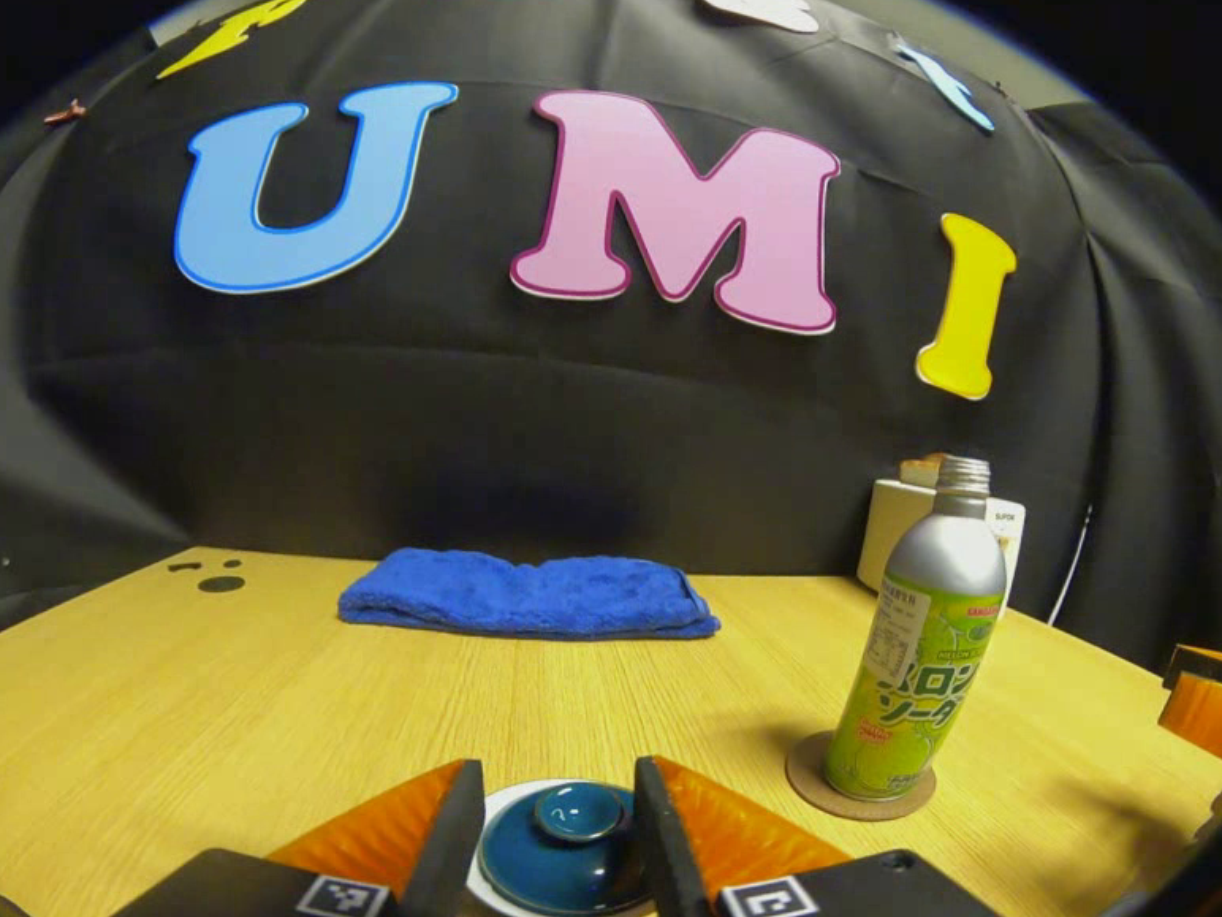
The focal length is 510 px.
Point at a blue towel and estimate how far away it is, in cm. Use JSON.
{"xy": [588, 597], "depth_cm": 48.6}
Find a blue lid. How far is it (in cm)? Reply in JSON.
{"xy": [559, 862], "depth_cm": 11.4}
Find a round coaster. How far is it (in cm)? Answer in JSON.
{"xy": [806, 759], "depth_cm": 23.9}
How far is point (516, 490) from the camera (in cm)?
57.6
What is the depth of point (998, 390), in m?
0.55
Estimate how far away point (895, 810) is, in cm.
18.1
